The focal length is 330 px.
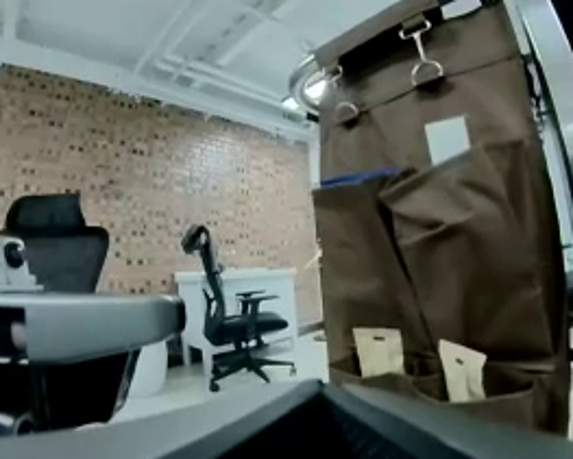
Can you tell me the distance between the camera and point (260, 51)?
9.060 feet

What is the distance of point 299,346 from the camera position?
2775 mm

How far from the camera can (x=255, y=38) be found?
2.594 m

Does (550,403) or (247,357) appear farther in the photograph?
(247,357)

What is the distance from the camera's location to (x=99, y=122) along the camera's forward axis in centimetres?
255.3

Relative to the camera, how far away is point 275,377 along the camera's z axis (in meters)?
2.202

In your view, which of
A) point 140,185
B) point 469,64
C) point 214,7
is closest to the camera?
point 469,64

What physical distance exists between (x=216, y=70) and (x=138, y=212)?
1.468m

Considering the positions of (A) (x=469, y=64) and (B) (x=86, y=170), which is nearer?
(A) (x=469, y=64)

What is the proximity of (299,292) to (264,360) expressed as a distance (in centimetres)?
118.3

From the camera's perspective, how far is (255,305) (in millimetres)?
2268

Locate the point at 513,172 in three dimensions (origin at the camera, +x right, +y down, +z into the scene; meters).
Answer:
(0.170, -0.042, 0.211)

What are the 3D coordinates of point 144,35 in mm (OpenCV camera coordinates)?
(-1225, -1603, 2441)

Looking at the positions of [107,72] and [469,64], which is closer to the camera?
[469,64]

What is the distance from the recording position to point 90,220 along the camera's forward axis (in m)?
2.459

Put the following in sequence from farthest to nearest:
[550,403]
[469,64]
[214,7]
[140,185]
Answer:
[140,185] → [214,7] → [469,64] → [550,403]

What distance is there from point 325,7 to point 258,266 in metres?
2.461

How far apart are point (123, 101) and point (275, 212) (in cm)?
186.9

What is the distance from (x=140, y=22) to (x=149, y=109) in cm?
78.3

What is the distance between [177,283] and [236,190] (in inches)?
43.23

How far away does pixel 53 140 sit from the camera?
2317 millimetres

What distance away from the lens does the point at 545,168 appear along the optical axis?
0.703 feet

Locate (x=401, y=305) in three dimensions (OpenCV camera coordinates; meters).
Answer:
(0.110, 0.075, 0.302)
